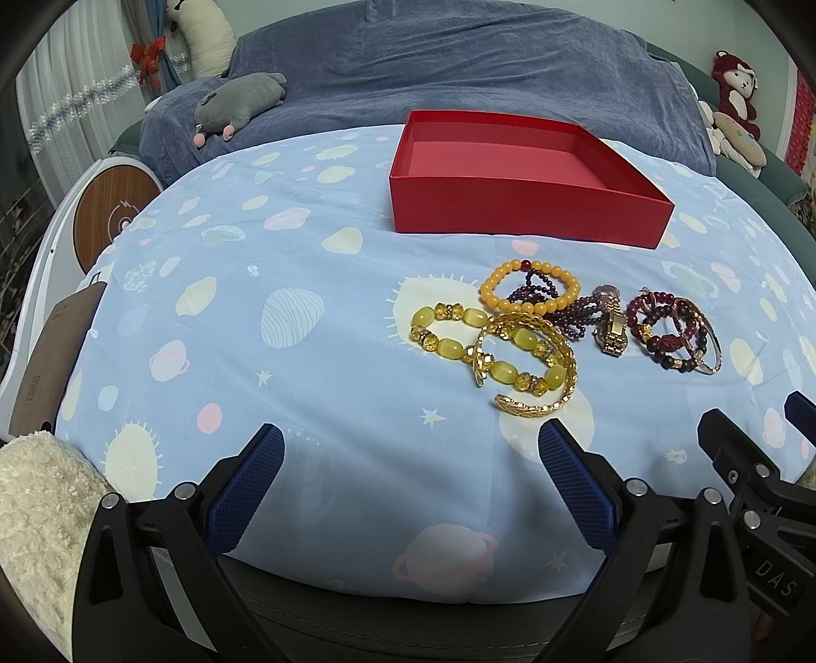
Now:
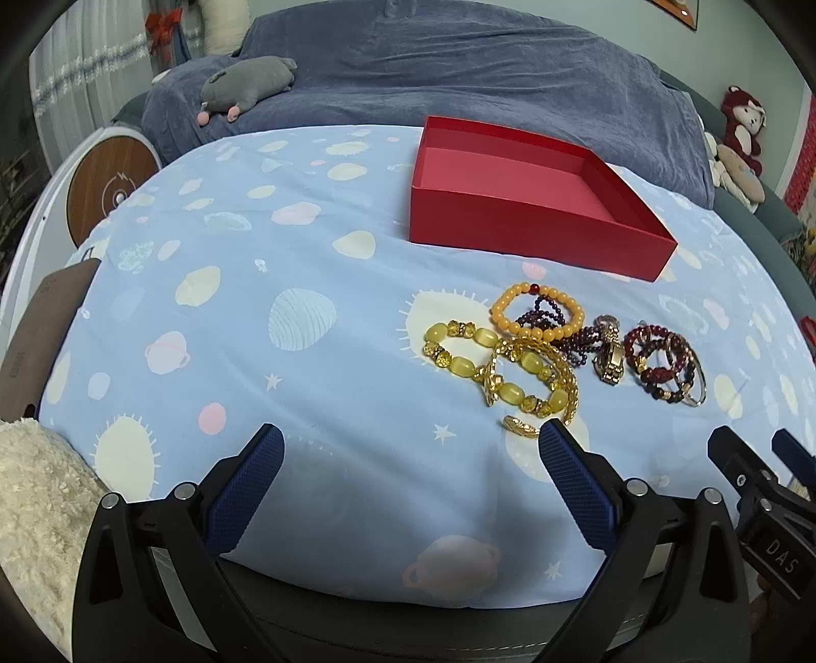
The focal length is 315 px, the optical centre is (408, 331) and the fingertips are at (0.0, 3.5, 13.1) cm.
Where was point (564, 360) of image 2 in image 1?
[560, 334]
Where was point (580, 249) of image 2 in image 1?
[573, 222]
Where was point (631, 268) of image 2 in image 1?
[629, 236]
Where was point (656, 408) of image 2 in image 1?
[666, 378]
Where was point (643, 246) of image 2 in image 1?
[640, 211]
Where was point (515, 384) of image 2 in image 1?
[506, 362]
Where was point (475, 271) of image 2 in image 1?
[463, 253]
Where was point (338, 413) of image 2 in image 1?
[326, 404]
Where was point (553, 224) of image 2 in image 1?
[543, 198]
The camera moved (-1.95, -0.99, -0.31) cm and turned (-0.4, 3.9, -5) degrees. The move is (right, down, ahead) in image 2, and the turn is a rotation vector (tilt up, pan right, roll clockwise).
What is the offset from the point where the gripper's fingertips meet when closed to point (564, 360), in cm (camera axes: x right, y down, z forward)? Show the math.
In image 1: (560, 334)
Lens distortion: too large to triangulate
Depth by eye ≈ 16.5 cm
Right of the camera ≈ 9.0 cm
Down from the camera ≈ 1.7 cm
From the fingertips = (right, down, depth) - fingertips = (9.0, 1.7, 16.5) - (0.0, 3.5, 13.1) = (9.0, -1.8, 3.4) cm
Between the fingers? no
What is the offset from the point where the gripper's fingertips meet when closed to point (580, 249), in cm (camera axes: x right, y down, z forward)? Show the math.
In image 1: (573, 222)
Lens distortion: significant, but it mostly cancels in the depth
Corrected for the turn = (573, 222) rotated by (0.4, -3.9, 5) degrees = (555, 237)
Shift in x = 555 - 580 = -25 px
Pixels from centre = 555 - 408 = 147 px
Depth = (focal length · move right - pixels from centre · move ahead) / shift = (315 · (-1.95) - 147 · (-0.31)) / (-25) = (-614.25 - (-45.57)) / (-25) = -568.68 / (-25) = 22.7 cm
Right of the camera ≈ 14.2 cm
Down from the camera ≈ -6.8 cm
From the fingertips = (right, down, depth) - fingertips = (14.2, -6.8, 22.7) - (0.0, 3.5, 13.1) = (14.2, -10.3, 9.6) cm
Between the fingers? no
